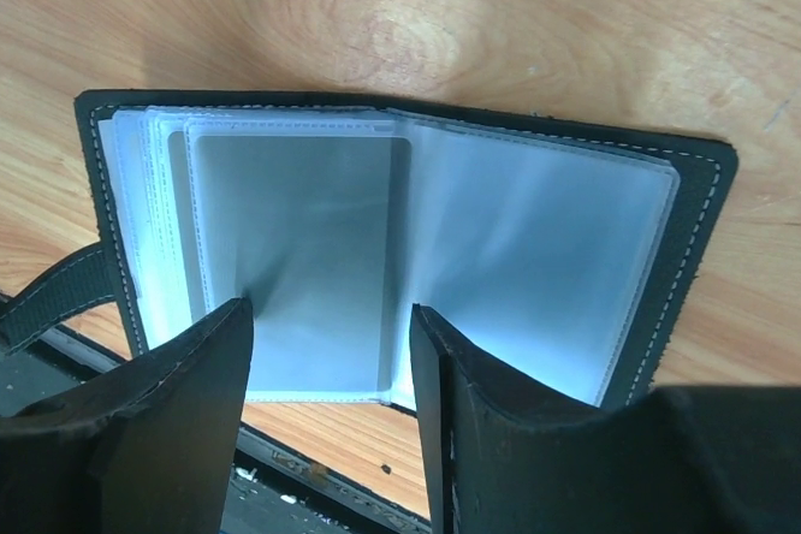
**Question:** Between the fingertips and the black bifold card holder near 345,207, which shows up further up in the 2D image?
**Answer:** the black bifold card holder near 345,207

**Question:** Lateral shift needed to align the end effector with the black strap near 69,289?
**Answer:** left: 7.0 centimeters

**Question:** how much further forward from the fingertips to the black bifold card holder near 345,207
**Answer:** 1.2 centimeters

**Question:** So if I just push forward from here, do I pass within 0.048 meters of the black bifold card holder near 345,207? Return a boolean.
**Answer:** true

